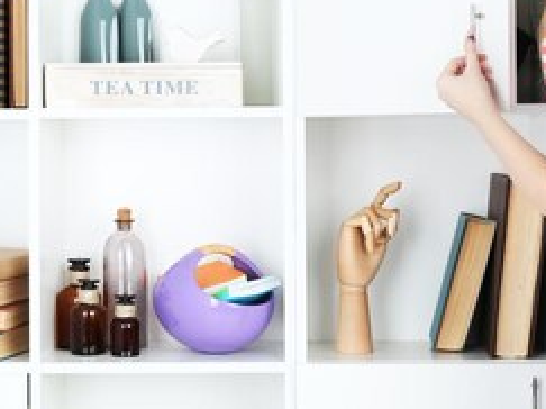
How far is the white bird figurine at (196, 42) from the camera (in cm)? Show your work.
Opposite edges: (159, 35), (224, 42)
Real size ≈ 12.5 cm
Apparent size = √((224 - 159)² + (42 - 35)²) = 65 px
Focal length ≈ 1310 px
Depth = focal length × real size / apparent size = 1310 × 12.5 / 65 = 251.9 cm
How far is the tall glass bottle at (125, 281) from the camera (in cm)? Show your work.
Opposite edges: (122, 206), (141, 349)
Real size ≈ 27.5 cm
Apparent size = √((141 - 122)² + (349 - 206)²) = 144 px
Depth = focal length × real size / apparent size = 1310 × 27.5 / 144 = 250.2 cm
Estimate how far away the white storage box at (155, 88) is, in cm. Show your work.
Opposite edges: (43, 85), (242, 84)
Real size ≈ 36.1 cm
Apparent size = √((242 - 43)² + (85 - 84)²) = 199 px
Depth = focal length × real size / apparent size = 1310 × 36.1 / 199 = 237.6 cm
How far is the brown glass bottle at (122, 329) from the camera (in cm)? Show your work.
Opposite edges: (123, 294), (125, 357)
Real size ≈ 11.6 cm
Apparent size = √((125 - 123)² + (357 - 294)²) = 63 px
Depth = focal length × real size / apparent size = 1310 × 11.6 / 63 = 241.2 cm
